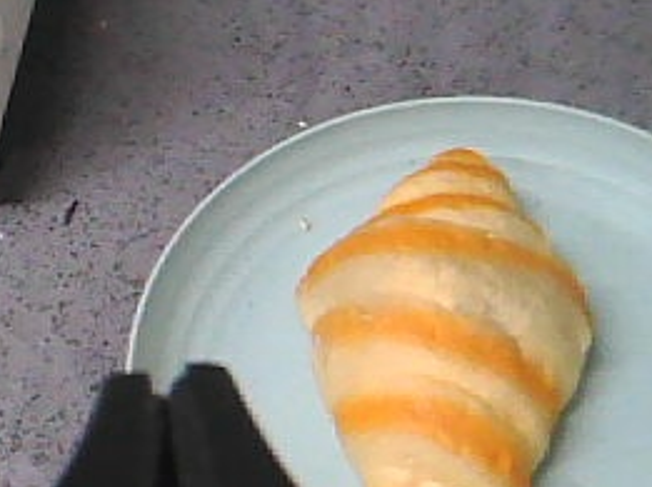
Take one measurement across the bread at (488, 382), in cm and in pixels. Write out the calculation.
Real size ≈ 7.4 cm
Edges: (337, 428), (586, 353)
Size in pixels = √((586 - 337)² + (428 - 353)²) = 260 px
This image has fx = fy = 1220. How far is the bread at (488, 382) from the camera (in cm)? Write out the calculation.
Distance from the camera = focal length × real size / size in pixels = 1220 × 7.4 / 260 = 34.7 cm
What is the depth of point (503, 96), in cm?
45.4
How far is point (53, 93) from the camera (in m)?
0.505
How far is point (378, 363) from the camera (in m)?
0.339
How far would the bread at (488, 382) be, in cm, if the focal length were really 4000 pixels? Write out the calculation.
Distance from the camera = focal length × real size / size in pixels = 4000 × 7.4 / 260 = 113.8 cm
